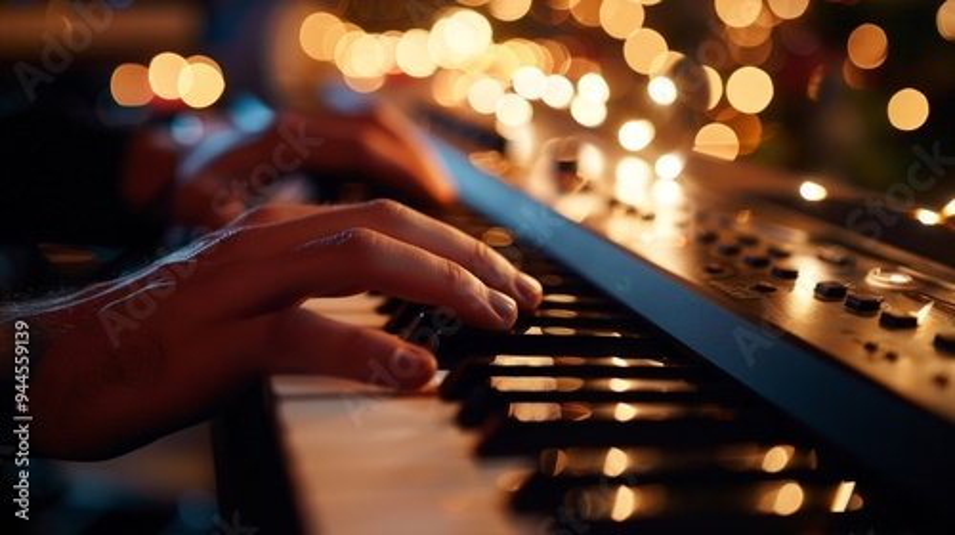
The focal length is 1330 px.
### Edge to edge, how wide is the black piano key @ [619, 427]?
1.1 cm

### Whats the length of the black piano key @ [619, 427]
a. 0.9 cm
b. 4.1 cm
c. 8.5 cm
d. 2.0 cm
c

